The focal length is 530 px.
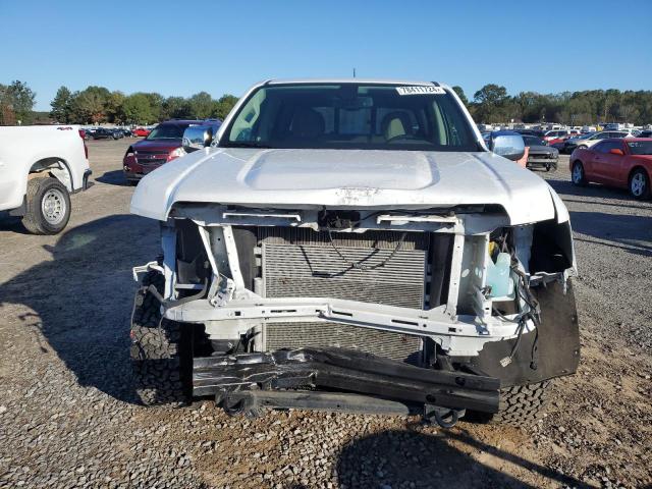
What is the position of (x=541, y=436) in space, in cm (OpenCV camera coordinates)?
(125, 112, 307)

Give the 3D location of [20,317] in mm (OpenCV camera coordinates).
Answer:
(-2751, 657, 4758)

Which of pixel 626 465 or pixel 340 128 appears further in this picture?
pixel 340 128

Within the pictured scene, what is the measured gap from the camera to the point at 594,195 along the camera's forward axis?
14062 mm

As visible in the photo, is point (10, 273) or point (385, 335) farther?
point (10, 273)

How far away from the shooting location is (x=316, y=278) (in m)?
2.60

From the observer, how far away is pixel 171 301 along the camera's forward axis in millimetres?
2654

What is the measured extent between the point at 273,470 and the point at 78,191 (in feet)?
25.7

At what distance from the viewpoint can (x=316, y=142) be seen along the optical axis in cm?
365

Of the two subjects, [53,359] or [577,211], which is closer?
[53,359]

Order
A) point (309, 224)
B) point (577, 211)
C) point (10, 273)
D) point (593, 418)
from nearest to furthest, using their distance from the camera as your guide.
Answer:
1. point (309, 224)
2. point (593, 418)
3. point (10, 273)
4. point (577, 211)

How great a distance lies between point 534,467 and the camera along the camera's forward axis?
2.79 meters

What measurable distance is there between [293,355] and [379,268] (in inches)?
23.9

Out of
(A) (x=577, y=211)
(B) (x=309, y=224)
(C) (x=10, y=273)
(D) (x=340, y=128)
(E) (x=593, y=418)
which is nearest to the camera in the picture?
(B) (x=309, y=224)

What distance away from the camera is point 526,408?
3059mm

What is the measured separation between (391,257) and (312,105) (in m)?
1.90

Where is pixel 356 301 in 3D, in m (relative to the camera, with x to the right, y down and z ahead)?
(0.15, 0.28, 2.60)

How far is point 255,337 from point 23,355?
7.64 ft

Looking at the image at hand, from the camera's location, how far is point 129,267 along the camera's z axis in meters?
6.25

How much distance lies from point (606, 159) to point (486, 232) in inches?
561

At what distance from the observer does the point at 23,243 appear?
771 centimetres

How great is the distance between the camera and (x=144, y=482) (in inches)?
105

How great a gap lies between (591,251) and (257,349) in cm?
630
